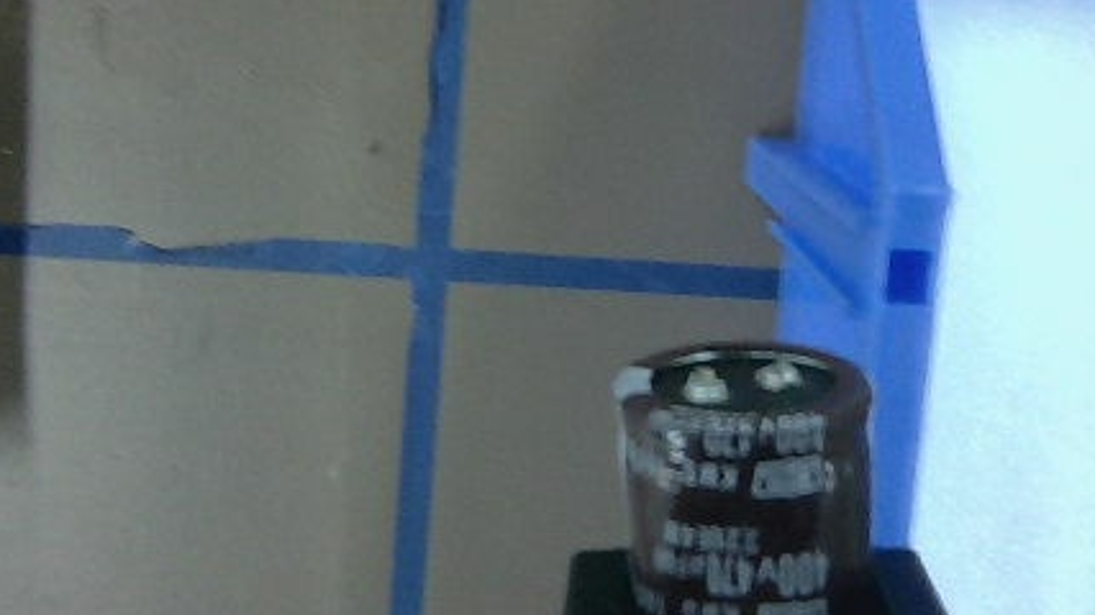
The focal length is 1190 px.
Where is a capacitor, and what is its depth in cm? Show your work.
Position in the image: (742, 434)
Opposite edges: (632, 571), (862, 571)
Size in the image = 862 − 632 = 230 px
True size ≈ 2.7 cm
Distance from the camera = focal length × true size / size in the image = 1190 × 2.7 / 230 = 14.0 cm
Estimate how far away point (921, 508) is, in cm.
35.3
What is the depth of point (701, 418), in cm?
13.2
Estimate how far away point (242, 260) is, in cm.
33.5
